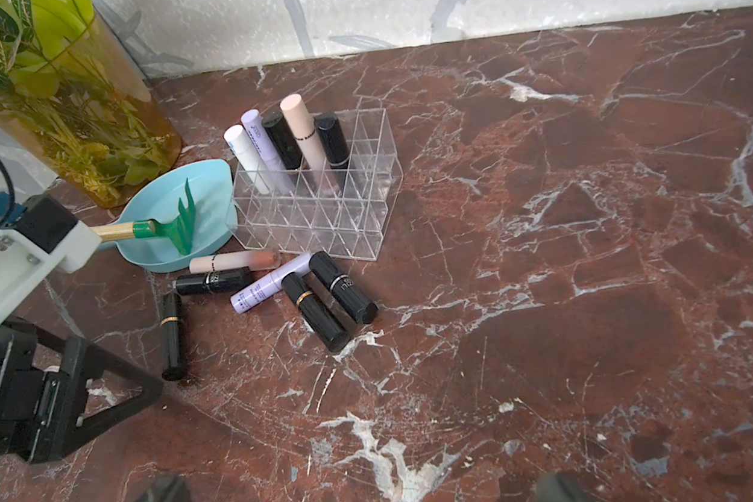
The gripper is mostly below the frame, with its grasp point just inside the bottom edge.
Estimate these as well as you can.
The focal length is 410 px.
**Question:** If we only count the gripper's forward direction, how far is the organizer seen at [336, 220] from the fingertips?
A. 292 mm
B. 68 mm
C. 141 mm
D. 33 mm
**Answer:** A. 292 mm

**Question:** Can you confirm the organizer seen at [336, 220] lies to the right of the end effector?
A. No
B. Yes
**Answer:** A. No

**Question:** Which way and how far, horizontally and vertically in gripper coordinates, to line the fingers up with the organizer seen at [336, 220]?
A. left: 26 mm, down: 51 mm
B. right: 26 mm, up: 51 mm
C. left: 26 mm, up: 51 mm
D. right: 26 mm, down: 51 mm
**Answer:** A. left: 26 mm, down: 51 mm

